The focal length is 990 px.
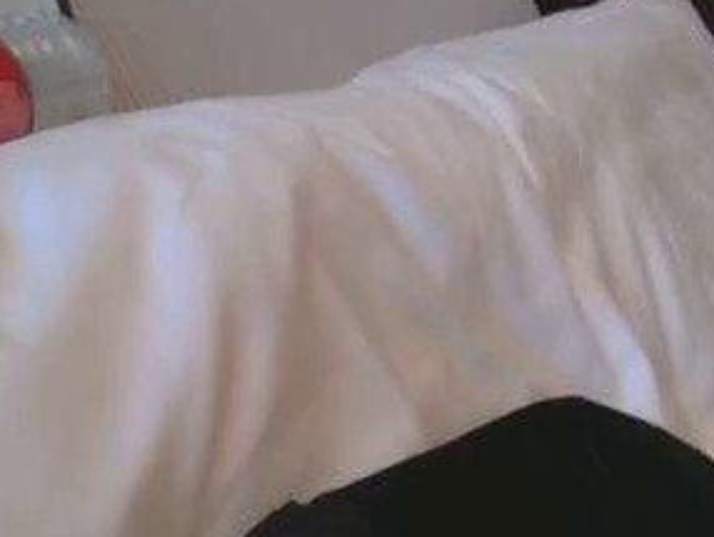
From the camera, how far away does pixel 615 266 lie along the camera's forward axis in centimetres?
56.7

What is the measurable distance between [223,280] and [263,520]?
6.3cm

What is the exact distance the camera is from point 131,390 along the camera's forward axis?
8.29 inches

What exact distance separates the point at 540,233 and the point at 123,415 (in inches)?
11.01

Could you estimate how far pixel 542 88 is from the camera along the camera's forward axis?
24.45 inches

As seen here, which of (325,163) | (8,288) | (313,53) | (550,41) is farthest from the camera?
(550,41)

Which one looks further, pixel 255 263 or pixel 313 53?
pixel 313 53

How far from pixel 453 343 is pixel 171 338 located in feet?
0.495

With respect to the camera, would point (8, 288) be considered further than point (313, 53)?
No

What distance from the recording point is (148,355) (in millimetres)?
221

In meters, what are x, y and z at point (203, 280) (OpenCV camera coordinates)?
(-0.038, 0.004, 0.251)

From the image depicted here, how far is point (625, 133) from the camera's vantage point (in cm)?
73.5

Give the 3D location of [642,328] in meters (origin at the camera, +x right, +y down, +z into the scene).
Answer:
(0.160, 0.034, 0.551)

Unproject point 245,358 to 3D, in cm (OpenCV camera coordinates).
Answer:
(-2.8, 2.3, 24.7)

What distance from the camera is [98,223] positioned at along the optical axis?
244mm

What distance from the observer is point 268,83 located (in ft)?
2.346

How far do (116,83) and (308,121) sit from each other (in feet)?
0.753

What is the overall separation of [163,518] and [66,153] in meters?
0.117

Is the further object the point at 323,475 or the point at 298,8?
the point at 298,8

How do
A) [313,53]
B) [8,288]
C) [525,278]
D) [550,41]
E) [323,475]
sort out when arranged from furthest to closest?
[550,41], [313,53], [525,278], [323,475], [8,288]

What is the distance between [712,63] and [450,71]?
95.5cm

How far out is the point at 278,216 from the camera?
0.295 m

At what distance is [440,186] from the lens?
0.400m
